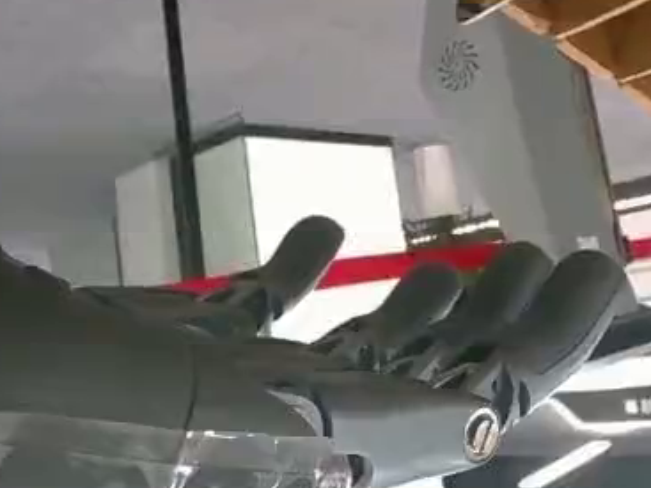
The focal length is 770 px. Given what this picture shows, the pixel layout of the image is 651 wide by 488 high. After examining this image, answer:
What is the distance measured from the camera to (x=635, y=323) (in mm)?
1207

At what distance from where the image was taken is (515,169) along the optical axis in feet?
4.000

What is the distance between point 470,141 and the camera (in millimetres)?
1282

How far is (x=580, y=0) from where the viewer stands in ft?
0.567
